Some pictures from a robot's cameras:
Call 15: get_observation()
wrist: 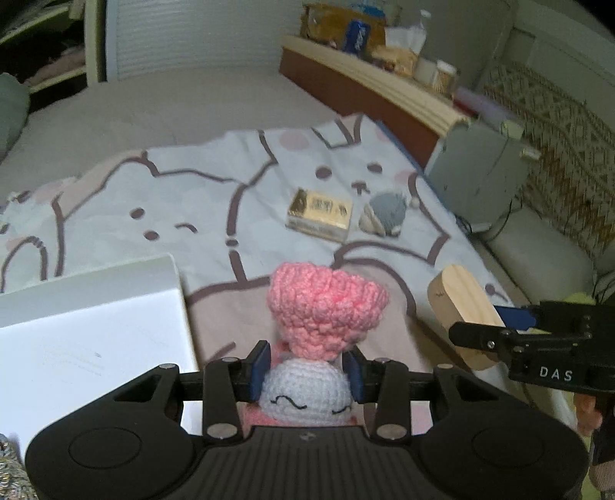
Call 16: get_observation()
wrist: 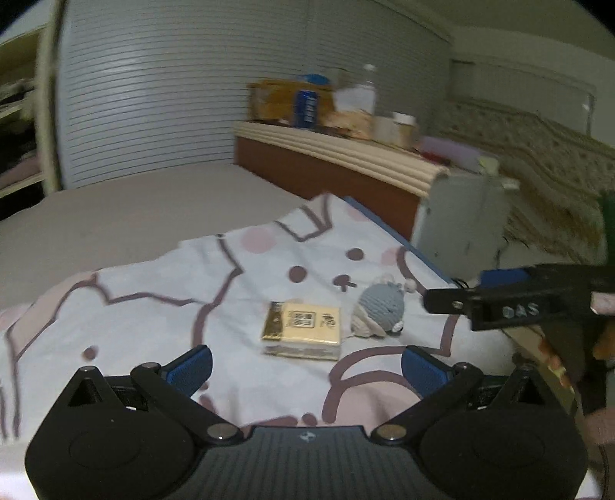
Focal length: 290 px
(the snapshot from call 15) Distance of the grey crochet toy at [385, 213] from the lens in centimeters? Maybe 33 centimetres.
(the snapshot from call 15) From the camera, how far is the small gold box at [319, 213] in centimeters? Looks like 32 centimetres.
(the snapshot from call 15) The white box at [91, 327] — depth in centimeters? I'd estimate 22 centimetres.
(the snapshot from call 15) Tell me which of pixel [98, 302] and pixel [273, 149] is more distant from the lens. Pixel [273, 149], it's more distant.
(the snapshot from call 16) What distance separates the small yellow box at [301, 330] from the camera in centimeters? Depth: 26 centimetres.
